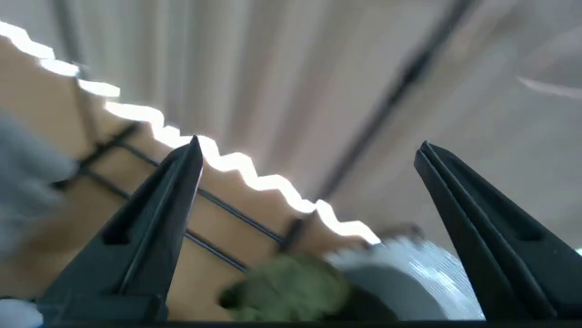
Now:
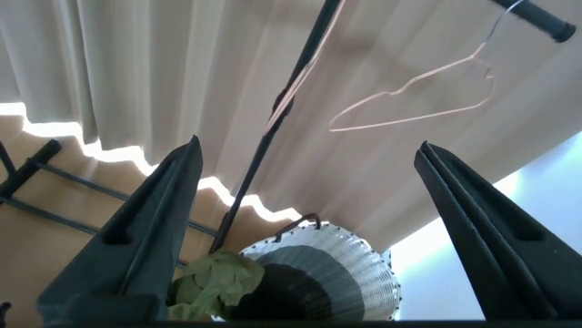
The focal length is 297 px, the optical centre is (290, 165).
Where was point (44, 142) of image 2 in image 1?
[126, 123]
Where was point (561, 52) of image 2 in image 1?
out of view
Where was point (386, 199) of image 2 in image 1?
hidden
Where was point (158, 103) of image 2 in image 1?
[237, 88]
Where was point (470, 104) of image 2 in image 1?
out of view
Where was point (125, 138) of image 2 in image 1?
[199, 127]
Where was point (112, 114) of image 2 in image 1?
[189, 98]
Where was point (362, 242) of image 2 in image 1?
hidden
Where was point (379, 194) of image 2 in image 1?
hidden
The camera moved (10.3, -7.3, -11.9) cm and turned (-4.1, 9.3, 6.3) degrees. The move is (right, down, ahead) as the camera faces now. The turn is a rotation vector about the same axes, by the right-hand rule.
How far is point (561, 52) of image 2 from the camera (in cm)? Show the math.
Same point in image 1: out of view, so can't triangulate
Depth by eye ≈ 71.4 cm
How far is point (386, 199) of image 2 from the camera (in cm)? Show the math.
Same point in image 1: hidden, so can't triangulate
Depth by eye ≈ 128.8 cm
